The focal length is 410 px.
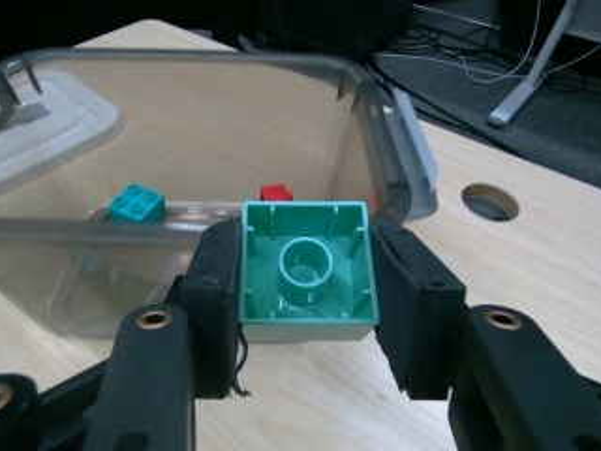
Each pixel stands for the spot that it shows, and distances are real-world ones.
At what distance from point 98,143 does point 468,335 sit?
0.306m

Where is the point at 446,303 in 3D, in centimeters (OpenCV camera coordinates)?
(2.5, 1.4, 7.3)

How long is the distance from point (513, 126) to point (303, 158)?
1.595 metres

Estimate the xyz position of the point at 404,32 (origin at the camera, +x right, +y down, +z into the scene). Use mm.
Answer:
(538, -1002, 2160)

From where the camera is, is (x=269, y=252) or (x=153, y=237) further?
(x=153, y=237)

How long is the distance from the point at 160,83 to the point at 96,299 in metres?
0.154

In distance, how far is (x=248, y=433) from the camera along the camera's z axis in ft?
0.763

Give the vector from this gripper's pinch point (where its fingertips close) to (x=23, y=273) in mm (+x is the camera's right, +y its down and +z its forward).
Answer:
(-139, 18, 80)

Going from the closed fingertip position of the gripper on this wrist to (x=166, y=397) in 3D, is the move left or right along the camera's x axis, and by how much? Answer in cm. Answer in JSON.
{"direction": "left", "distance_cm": 1.7}

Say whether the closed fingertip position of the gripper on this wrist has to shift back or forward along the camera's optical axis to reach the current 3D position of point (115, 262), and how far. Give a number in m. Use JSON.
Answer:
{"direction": "forward", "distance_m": 0.072}

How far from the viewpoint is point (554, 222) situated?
372 millimetres

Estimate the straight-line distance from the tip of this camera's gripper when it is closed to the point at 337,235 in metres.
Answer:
0.010

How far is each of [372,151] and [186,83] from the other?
145mm

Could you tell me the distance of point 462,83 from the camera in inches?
72.48

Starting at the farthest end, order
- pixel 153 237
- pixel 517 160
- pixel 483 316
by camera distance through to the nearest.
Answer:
pixel 517 160, pixel 153 237, pixel 483 316

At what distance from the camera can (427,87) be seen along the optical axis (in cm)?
179.5

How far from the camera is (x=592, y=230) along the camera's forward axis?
14.57 inches

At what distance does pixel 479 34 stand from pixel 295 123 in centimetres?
220.5

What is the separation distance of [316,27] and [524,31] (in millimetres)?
959

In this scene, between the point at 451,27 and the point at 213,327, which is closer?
the point at 213,327

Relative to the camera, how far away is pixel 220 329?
0.072 m

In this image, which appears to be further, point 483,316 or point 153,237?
point 153,237

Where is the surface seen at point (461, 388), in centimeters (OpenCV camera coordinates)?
(2.7, 2.8, 7.2)

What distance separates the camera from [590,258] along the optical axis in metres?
0.347

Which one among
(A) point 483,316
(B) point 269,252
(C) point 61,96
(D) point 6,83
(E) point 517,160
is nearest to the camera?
(A) point 483,316

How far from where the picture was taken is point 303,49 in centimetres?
182.7

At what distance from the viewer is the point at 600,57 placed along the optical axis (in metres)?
1.874
